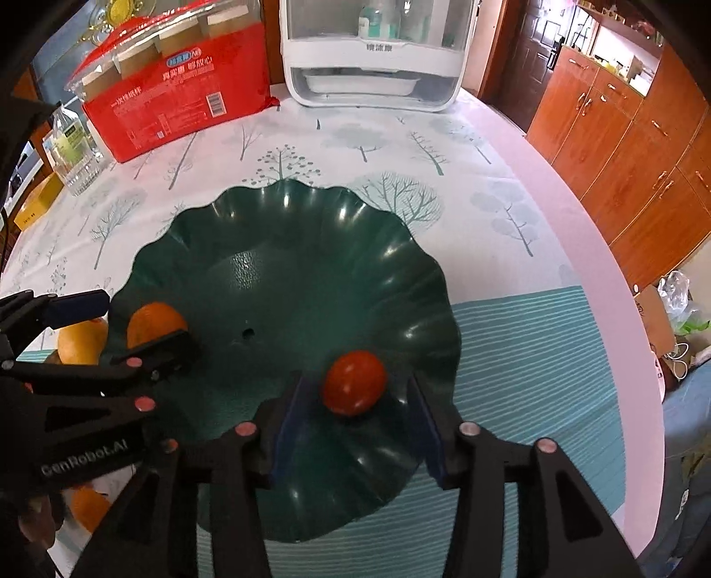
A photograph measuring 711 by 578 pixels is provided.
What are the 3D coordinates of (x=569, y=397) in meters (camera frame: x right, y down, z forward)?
(0.164, 0.070, 0.153)

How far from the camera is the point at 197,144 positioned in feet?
0.915

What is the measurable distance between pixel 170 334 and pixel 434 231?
0.660ft

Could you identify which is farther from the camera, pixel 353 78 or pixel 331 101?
pixel 331 101

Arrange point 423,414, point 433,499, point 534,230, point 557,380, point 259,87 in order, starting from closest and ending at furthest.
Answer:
point 423,414
point 433,499
point 557,380
point 534,230
point 259,87

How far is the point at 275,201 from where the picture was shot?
0.193 meters

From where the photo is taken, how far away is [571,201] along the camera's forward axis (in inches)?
10.23

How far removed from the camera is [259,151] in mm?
261

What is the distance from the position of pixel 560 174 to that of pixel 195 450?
81.60 inches

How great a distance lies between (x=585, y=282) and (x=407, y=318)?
20.9 centimetres

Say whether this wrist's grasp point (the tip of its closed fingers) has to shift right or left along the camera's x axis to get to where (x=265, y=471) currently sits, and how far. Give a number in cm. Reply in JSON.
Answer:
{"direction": "left", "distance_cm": 2.7}

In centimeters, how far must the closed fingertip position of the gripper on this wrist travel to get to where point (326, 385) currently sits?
1.7

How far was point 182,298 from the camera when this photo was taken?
168 millimetres

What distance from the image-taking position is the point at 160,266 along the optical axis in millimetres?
169

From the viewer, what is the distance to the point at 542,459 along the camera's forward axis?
57 millimetres

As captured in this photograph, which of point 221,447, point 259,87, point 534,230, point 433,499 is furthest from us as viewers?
point 259,87

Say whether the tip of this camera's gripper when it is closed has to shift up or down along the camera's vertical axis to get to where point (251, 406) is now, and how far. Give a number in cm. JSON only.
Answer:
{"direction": "down", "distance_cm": 2.2}

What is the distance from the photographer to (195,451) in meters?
0.066

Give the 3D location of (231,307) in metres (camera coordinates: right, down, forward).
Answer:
(-0.083, 0.001, 0.167)

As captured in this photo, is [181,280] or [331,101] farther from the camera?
[331,101]

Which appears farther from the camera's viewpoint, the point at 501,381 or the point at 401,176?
the point at 401,176

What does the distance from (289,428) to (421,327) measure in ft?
0.312

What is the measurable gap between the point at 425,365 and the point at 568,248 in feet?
0.728

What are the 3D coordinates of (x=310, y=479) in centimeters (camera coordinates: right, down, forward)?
(-2.4, 9.0, 11.9)

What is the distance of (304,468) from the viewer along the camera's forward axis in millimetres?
124

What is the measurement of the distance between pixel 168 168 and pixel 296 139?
6.87 inches

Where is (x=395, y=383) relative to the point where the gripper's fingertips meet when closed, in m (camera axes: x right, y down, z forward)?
(0.020, 0.005, 0.011)
